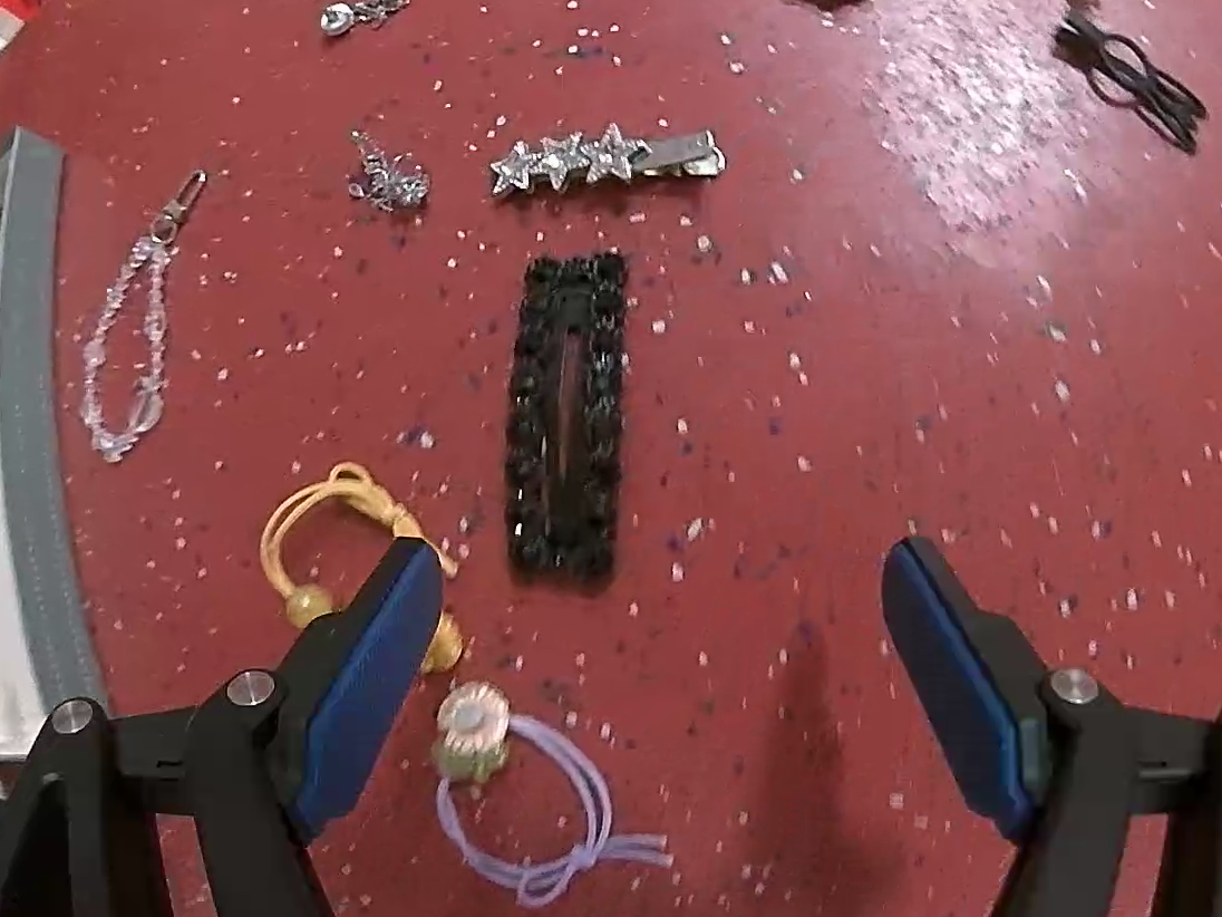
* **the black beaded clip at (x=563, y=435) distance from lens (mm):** 166
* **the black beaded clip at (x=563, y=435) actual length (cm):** 7.8
